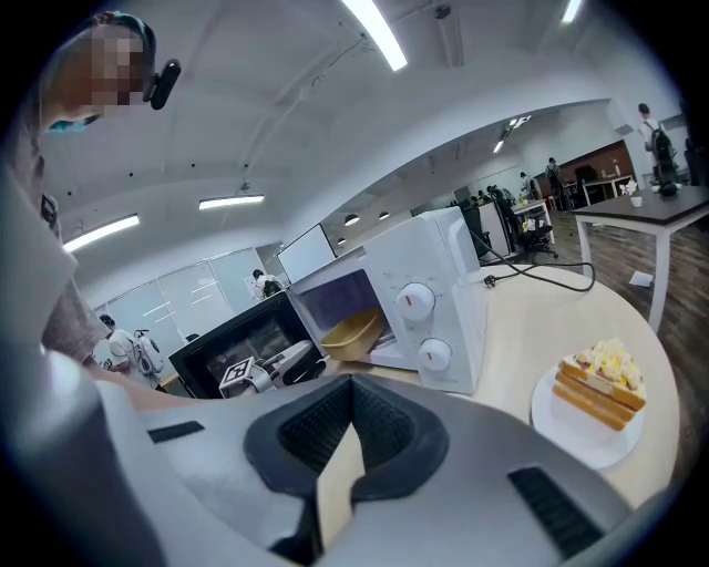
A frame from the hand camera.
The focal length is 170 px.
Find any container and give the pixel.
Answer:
x=351, y=330
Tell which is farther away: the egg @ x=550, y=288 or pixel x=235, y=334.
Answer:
can't see any egg
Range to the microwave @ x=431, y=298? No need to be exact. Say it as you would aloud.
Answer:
sixteen centimetres
